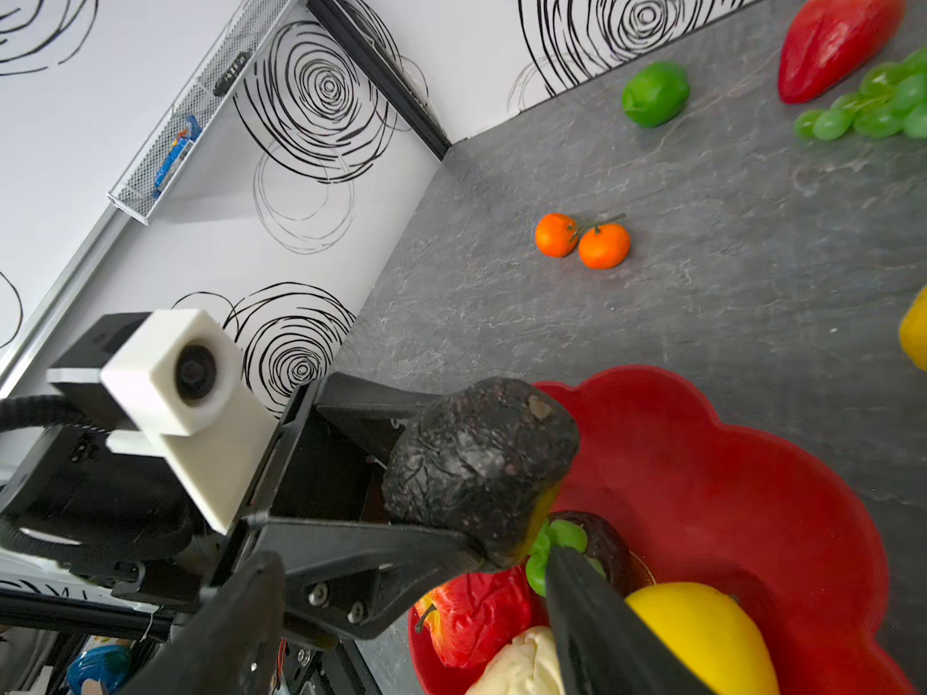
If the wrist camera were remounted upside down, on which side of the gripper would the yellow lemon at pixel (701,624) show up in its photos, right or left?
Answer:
left
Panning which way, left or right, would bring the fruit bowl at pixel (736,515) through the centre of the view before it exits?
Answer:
right
